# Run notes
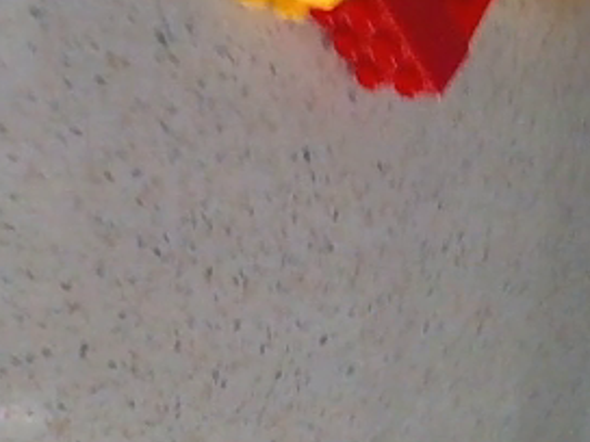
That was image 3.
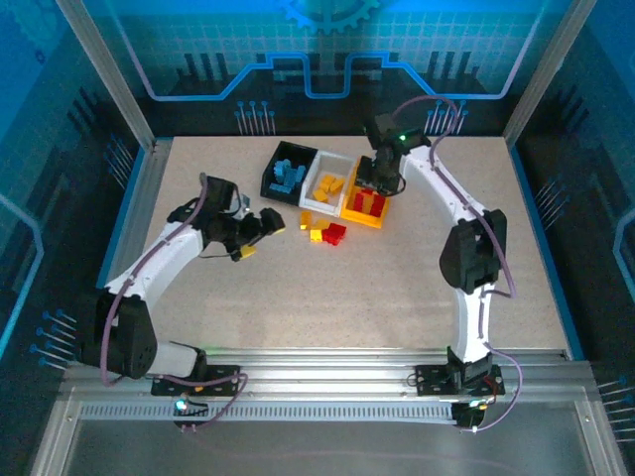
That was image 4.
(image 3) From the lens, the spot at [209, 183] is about 26 cm away.
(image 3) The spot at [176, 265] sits 26 cm from the camera.
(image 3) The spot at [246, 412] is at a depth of 30 cm.
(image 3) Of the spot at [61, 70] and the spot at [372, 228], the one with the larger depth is the spot at [372, 228].
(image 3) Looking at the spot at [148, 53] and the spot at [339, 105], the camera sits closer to the spot at [148, 53].
